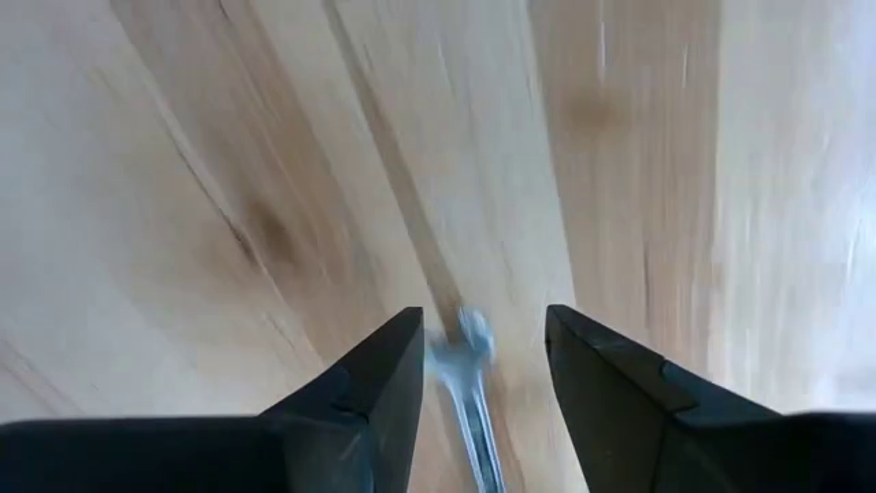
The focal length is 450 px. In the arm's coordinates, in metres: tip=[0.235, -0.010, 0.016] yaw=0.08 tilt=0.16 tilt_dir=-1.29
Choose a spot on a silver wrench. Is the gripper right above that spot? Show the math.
Silver wrench: at (466, 359)
Spot straight below the gripper: (480, 266)
Gap right in the picture ≈ -0.004 m
Gap up in the picture ≈ -0.036 m
Picture right, in the arm's axes = (cos(yaw), sin(yaw)) = (cos(0.08), sin(0.08)) = (0.997, 0.080)
Picture up, in the arm's axes = (-sin(yaw), cos(yaw)) = (-0.080, 0.997)
Move = gap right × picture right + gap up × picture up = -0.004 × (0.997, 0.080) + (-0.036) × (-0.080, 0.997) = (-0.001, -0.036) m
Goal = tip + move = (0.235, -0.010) + (-0.001, -0.036) = (0.234, -0.046) m
Length of the move = √((-0.001)² + (-0.036)²) = 0.036 m
Lined up (within 0.02 m)? 0.036 ≥ 0.02, so no
